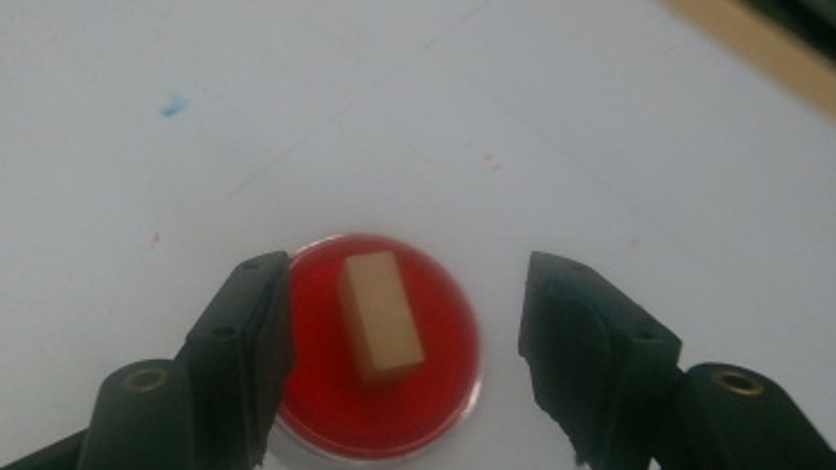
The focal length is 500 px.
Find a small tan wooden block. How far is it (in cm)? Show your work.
Pixel: (383, 335)
Edges: (361, 256), (395, 378)
Size in pixels = √((395 - 361)² + (378 - 256)²) = 127 px
Real size ≈ 3.8 cm
Distance from the camera = focal length · real size / size in pixels = 500 · 3.8 / 127 = 15.0 cm
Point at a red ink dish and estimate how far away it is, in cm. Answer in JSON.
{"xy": [360, 422], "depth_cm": 15.4}
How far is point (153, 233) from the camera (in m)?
0.181
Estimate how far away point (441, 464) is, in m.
0.169
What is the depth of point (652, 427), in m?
0.075
